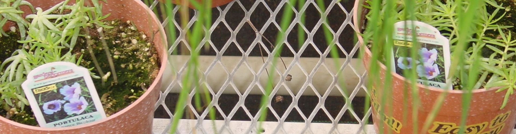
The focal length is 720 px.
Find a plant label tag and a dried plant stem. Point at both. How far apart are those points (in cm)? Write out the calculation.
Plant label tag: pixel (63, 96), depth ~ 61.6 cm
Dried plant stem: pixel (93, 54), depth ~ 64.6 cm
Difference across the image ~ 4.1 cm
Depth difference = 64.6 - 61.6 = 3.0 cm
Straight-line distance = sqrt(difference across the image**2 + depth difference**2) = sqrt(4.1**2 + 3.0**2) = 5.1 cm
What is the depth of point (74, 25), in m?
0.648
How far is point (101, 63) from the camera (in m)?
0.682
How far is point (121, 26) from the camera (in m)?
0.710
